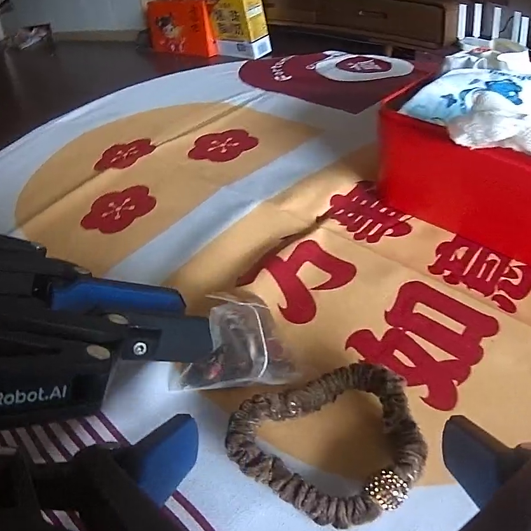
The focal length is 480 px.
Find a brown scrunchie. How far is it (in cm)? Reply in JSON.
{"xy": [387, 488], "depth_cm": 15.4}
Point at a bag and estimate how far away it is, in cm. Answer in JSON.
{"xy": [179, 20], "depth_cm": 195.2}
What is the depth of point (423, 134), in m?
0.23
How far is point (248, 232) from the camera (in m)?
0.27
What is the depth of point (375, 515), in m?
0.15
